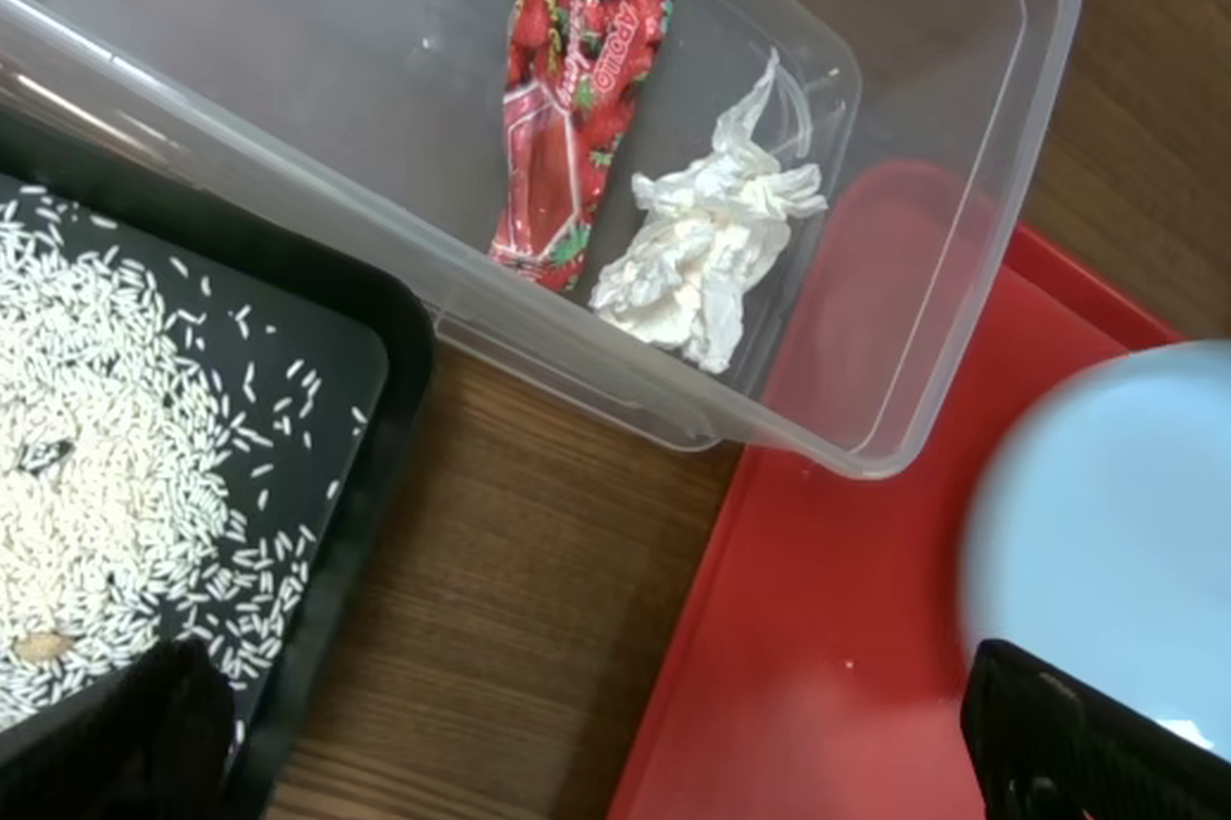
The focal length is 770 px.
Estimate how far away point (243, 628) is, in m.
0.24
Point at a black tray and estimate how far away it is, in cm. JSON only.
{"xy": [345, 314], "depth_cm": 25.1}
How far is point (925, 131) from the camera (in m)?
0.27
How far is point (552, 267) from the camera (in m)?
0.26
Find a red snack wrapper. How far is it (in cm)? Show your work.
Location: (588, 22)
Edges: (505, 101), (620, 140)
Apparent span = √((620 - 505)² + (140 - 101)²) = 121 px
True span ≈ 4.1 cm
Depth = focal length · true span / apparent span = 770 · 4.1 / 121 = 26.1 cm
